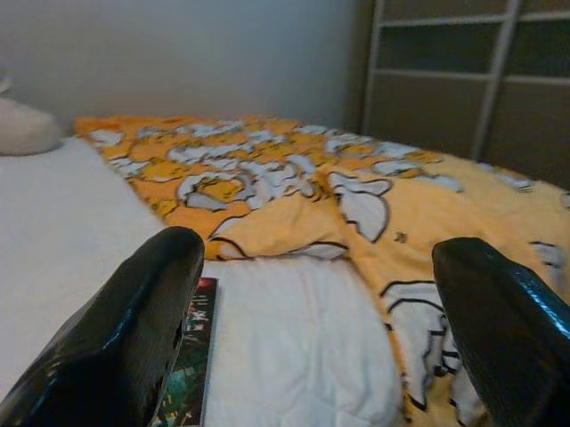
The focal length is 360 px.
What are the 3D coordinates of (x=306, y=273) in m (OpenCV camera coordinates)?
(0.027, 0.085, 0.512)

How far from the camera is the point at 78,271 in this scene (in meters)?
0.50

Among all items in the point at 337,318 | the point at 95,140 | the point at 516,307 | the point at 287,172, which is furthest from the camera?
the point at 95,140

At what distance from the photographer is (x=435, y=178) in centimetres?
86.1

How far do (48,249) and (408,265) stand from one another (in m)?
0.54

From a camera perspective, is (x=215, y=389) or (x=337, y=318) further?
(x=337, y=318)

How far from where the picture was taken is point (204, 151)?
1004 mm

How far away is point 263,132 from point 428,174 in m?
0.58

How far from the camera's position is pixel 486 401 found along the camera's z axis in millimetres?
78

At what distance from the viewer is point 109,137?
1081 mm

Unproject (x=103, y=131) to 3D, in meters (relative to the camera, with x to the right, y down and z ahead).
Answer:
(-0.574, -0.258, 1.127)

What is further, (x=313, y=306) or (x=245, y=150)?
(x=245, y=150)

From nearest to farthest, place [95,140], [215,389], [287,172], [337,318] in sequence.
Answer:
1. [215,389]
2. [337,318]
3. [287,172]
4. [95,140]

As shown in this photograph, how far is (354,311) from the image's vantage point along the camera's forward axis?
1.495 feet

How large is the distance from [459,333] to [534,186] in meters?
0.95

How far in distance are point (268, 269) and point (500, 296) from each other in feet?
1.50

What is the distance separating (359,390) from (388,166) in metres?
0.65

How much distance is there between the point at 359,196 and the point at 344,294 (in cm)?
17.7

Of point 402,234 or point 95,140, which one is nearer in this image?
point 402,234

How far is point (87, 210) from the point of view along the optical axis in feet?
2.23

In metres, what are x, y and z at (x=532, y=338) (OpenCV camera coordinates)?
(0.043, 0.022, 0.063)

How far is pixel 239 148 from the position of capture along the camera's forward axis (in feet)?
3.41

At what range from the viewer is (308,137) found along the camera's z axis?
117.4cm
